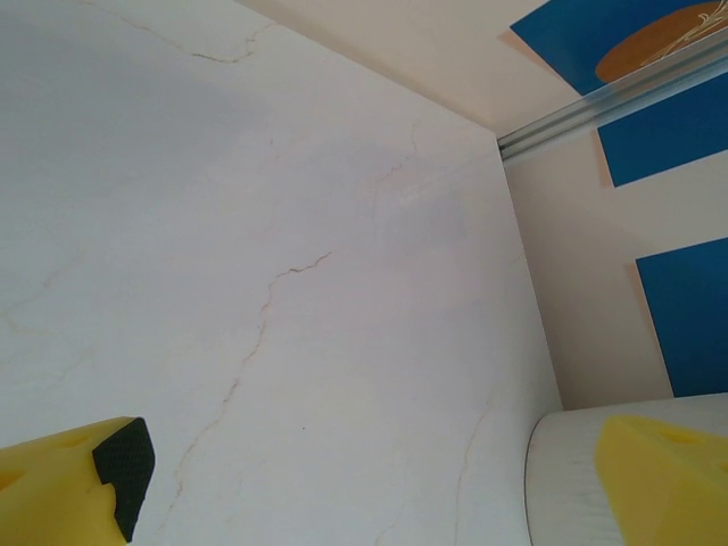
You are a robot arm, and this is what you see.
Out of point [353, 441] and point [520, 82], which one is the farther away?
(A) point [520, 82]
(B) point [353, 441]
A
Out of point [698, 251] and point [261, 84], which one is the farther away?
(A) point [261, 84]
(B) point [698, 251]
B
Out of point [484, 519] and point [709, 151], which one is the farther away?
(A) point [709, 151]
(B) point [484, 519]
A
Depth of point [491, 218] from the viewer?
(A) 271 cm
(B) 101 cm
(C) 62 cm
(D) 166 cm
C
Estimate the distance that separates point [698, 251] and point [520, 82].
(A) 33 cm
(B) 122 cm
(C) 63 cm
A
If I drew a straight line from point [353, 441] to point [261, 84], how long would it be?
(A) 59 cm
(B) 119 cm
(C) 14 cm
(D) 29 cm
D
